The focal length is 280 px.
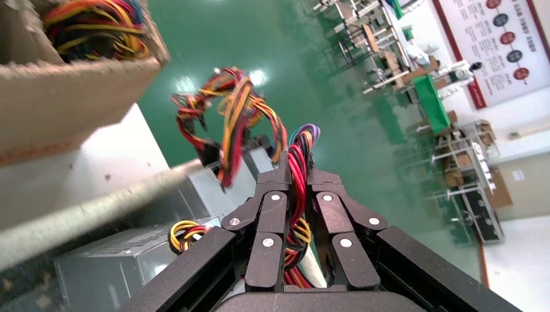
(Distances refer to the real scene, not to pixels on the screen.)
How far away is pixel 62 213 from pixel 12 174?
22.2 cm

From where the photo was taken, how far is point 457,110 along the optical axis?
20.841 ft

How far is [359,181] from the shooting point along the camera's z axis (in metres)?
3.239

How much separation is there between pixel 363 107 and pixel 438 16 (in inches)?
145.91

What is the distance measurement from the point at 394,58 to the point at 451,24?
2.892 meters

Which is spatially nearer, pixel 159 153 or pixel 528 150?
pixel 159 153

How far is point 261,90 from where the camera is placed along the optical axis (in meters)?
2.348

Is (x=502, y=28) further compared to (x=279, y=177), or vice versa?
(x=502, y=28)

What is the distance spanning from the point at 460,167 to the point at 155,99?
20.679 feet

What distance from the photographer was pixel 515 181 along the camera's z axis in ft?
19.642

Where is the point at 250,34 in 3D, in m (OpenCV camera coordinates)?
(-0.233, -1.082, 2.441)

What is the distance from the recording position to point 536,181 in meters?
5.819

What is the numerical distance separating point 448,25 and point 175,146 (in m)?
6.634

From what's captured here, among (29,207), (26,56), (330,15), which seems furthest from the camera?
(330,15)

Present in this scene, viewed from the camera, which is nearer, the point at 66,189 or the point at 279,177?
the point at 279,177

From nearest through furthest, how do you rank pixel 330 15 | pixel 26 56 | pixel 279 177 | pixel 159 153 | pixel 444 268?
pixel 444 268
pixel 279 177
pixel 26 56
pixel 159 153
pixel 330 15

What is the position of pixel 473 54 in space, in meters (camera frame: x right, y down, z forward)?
(4.148, -2.209, 5.898)

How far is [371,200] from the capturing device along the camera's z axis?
3.304 metres

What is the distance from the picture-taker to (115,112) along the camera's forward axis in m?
0.350

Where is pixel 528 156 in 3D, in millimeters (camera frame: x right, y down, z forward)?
(5171, -47, 5758)

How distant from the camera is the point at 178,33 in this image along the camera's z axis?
185.4 cm

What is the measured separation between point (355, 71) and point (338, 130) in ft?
4.678

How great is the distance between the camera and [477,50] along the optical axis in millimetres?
5851
